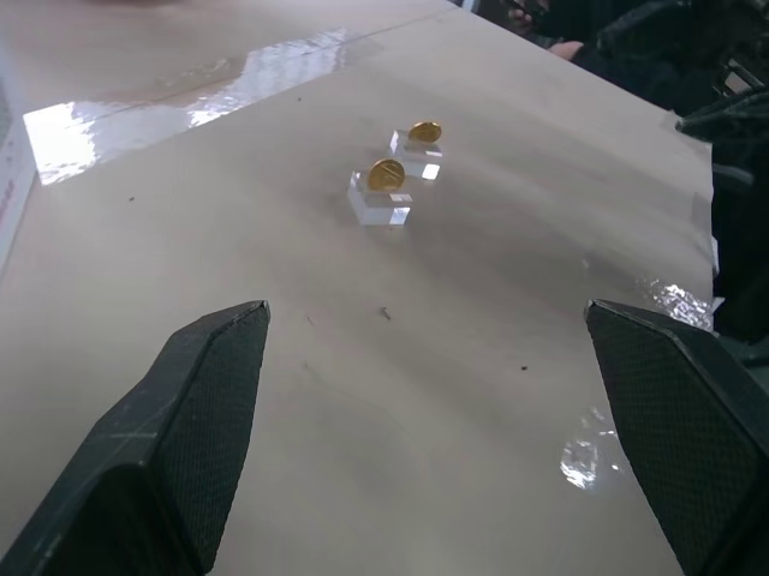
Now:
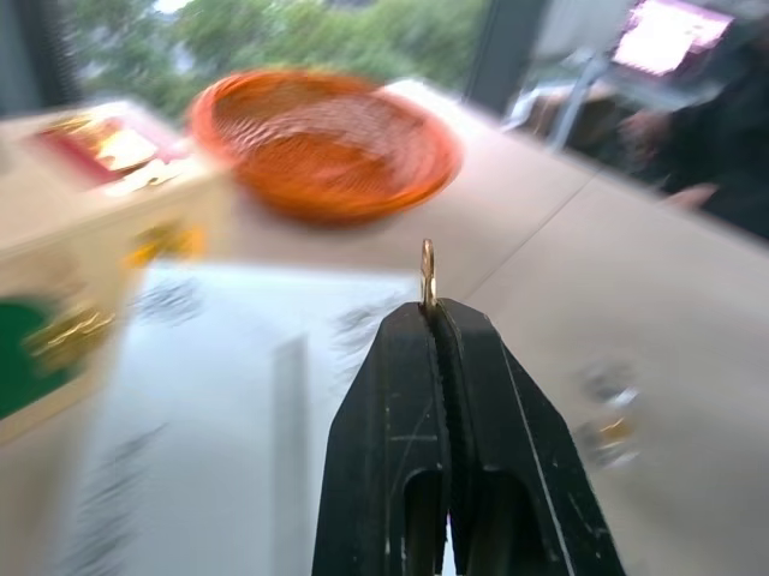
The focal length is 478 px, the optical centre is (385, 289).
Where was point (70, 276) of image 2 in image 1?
out of view
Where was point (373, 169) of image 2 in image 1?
out of view
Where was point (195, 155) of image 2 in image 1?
out of view
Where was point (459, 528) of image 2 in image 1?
on the gripper
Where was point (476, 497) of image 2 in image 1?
on the gripper
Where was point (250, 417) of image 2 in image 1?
out of view
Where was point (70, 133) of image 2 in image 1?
out of view
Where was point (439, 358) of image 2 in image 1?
on the gripper
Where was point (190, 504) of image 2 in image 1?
out of view
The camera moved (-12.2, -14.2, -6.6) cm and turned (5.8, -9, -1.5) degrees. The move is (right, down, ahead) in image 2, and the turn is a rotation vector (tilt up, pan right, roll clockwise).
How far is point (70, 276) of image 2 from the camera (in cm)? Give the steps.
In image 1: out of view, so can't triangulate
Depth by eye ≈ 23.1 cm
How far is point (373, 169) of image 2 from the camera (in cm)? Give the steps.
In image 1: out of view, so can't triangulate
Depth by eye ≈ 54.7 cm
